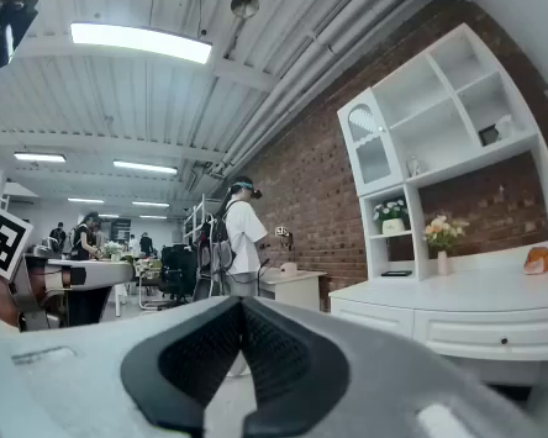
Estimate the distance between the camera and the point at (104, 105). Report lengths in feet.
5.4 feet.
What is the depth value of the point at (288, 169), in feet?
7.4 feet.
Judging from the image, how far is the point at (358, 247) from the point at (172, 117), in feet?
9.3 feet.
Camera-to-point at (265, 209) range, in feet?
8.7 feet.
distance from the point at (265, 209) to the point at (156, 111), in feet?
7.0 feet.
